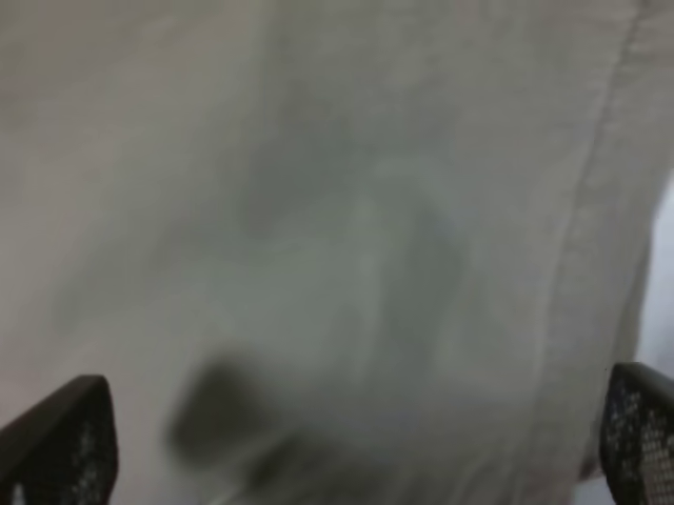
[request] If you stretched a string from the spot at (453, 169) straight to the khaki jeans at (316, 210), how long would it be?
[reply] Around 0.039m, point to point.
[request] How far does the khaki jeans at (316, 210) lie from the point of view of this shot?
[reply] 0.175m, roughly.
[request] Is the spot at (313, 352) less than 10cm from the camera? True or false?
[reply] false
